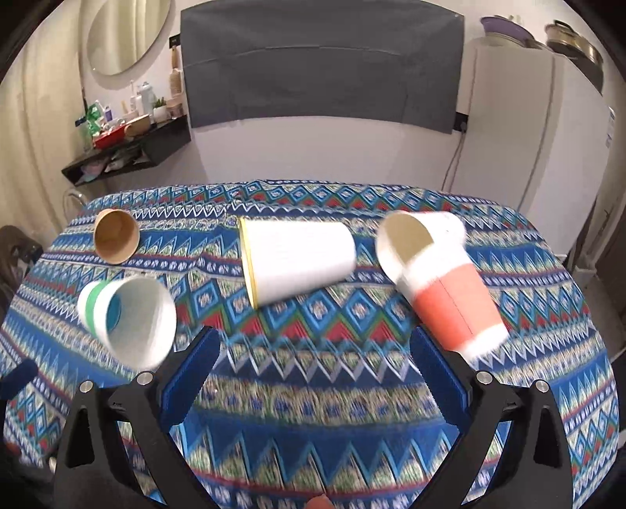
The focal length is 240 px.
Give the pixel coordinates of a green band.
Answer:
(94, 308)

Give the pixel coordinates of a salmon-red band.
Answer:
[441,282]

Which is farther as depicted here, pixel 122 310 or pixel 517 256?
pixel 517 256

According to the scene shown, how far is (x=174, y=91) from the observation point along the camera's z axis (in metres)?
0.734

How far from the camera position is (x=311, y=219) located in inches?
11.99

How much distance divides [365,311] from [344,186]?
0.770ft

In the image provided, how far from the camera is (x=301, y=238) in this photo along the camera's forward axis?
0.621 feet

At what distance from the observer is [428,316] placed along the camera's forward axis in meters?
0.167

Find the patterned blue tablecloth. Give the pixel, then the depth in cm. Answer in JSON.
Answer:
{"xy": [313, 392], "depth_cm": 15.7}

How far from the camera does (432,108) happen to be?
30.28 inches

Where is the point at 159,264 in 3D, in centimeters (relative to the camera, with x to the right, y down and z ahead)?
(-18.4, 0.4, 24.9)

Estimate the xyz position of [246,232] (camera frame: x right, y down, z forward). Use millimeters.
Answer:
(-49, -21, 174)

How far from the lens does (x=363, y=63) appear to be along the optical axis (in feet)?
2.213

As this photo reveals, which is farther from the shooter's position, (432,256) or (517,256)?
(517,256)

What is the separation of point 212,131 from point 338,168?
0.596 m

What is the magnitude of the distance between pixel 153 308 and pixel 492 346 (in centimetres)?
26.9

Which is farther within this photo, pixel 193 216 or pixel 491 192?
pixel 491 192

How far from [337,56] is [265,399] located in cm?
101.7

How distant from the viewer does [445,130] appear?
0.826 m

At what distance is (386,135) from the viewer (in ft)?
2.903
